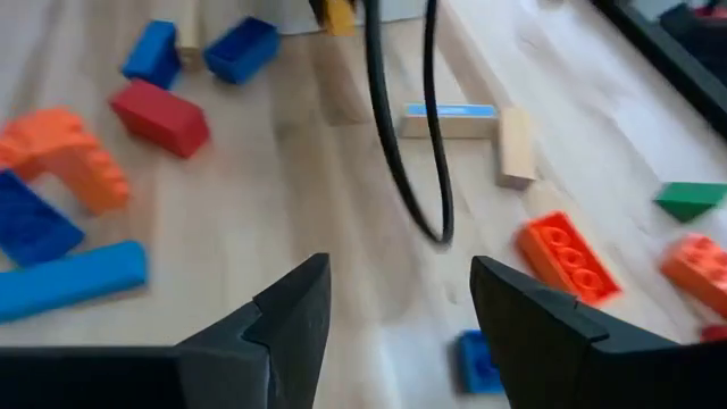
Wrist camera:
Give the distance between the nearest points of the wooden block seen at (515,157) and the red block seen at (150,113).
8.7 in
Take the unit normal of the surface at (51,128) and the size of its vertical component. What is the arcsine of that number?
89°
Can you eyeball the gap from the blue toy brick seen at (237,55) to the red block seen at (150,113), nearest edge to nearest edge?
2.0 in
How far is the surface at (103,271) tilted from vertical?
86°
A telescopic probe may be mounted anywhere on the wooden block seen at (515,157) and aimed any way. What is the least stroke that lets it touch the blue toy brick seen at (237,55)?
8.2 in
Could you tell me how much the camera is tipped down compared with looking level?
58°
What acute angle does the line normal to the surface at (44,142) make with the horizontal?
87°
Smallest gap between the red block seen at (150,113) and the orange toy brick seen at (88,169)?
1.3 in
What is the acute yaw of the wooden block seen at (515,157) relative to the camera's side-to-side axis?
81°
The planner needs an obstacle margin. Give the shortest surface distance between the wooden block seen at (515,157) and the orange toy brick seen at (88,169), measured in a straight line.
10.3 in
